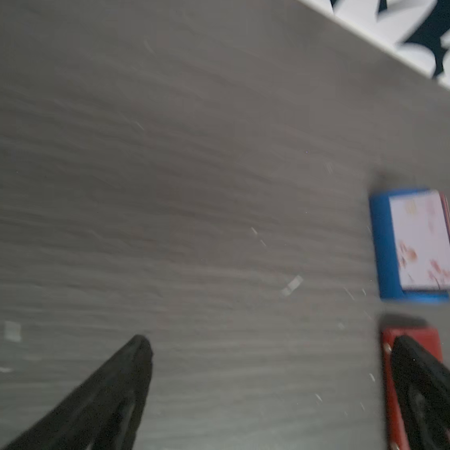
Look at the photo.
Query: How far across, left or right, is the blue rack at column 383, row 244 from the jaws in centimeters?
Result: 12.9 centimeters right
Query: how far do I still have to push forward to be even with the blue rack at column 383, row 244
I need it in centimeters.
Result: 17.1 centimeters
